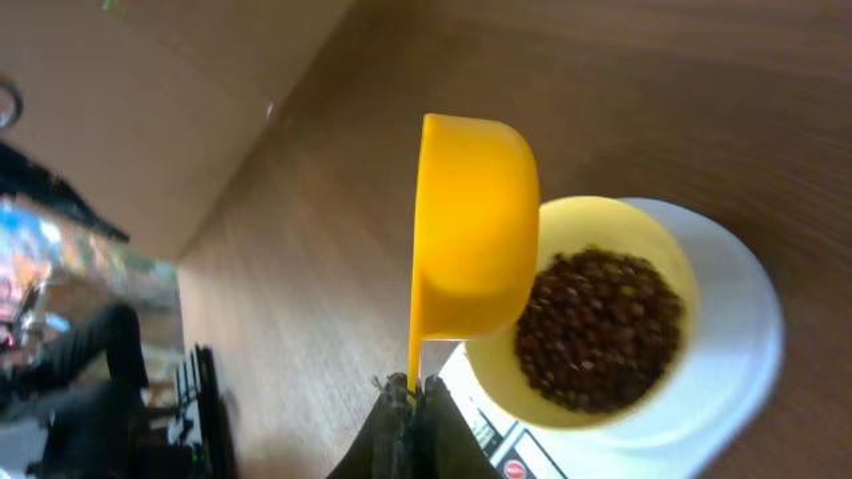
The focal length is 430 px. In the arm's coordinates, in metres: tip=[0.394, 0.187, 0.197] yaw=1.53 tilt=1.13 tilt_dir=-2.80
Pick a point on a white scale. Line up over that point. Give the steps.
White scale: at (660, 445)
Going straight down, the gripper lands at: (648, 460)
Gap right in the picture ≈ 0.009 m
Gap up in the picture ≈ 0.005 m
Picture right, in the arm's axes = (cos(yaw), sin(yaw)) = (cos(1.53), sin(1.53)) = (0.041, 0.999)
Picture up, in the arm's axes = (-sin(yaw), cos(yaw)) = (-0.999, 0.041)
Move = gap right · picture right + gap up · picture up = 0.009 · (0.041, 0.999) + 0.005 · (-0.999, 0.041) = (-0.005, 0.009) m
Target = tip + move = (0.394, 0.187) + (-0.005, 0.009) = (0.389, 0.196) m
Length of the move = √((-0.005)² + 0.009²) = 0.010 m
Already lined up (within 0.02 m)? 0.010 < 0.02, so yes
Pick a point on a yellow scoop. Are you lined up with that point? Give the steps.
Yellow scoop: at (477, 178)
Going straight down, the gripper lands at: (648, 460)
Gap right in the picture ≈ 0.022 m, ignoring height (the point only appears left of the landing spot because of the viewpoint)
Gap up in the picture ≈ 0.045 m
Picture right, in the arm's axes = (cos(yaw), sin(yaw)) = (cos(1.53), sin(1.53)) = (0.041, 0.999)
Picture up, in the arm's axes = (-sin(yaw), cos(yaw)) = (-0.999, 0.041)
Move = gap right · picture right + gap up · picture up = 0.022 · (0.041, 0.999) + 0.045 · (-0.999, 0.041) = (-0.044, 0.024) m
Target = tip + move = (0.394, 0.187) + (-0.044, 0.024) = (0.350, 0.211) m
Length of the move = √((-0.044)² + 0.024²) = 0.050 m
Lined up (within 0.02 m)? 0.050 ≥ 0.02, so no
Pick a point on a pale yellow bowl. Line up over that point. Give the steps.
Pale yellow bowl: at (583, 220)
Going straight down, the gripper lands at: (648, 460)
Gap right in the picture ≈ 0.008 m, ignoring height (the point only appears left of the landing spot because of the viewpoint)
Gap up in the picture ≈ 0.115 m
Picture right, in the arm's axes = (cos(yaw), sin(yaw)) = (cos(1.53), sin(1.53)) = (0.041, 0.999)
Picture up, in the arm's axes = (-sin(yaw), cos(yaw)) = (-0.999, 0.041)
Move = gap right · picture right + gap up · picture up = 0.008 · (0.041, 0.999) + 0.115 · (-0.999, 0.041) = (-0.115, 0.013) m
Target = tip + move = (0.394, 0.187) + (-0.115, 0.013) = (0.279, 0.200) m
Length of the move = √((-0.115)² + 0.013²) = 0.116 m
Already lined up (within 0.02 m)? 0.116 ≥ 0.02, so no
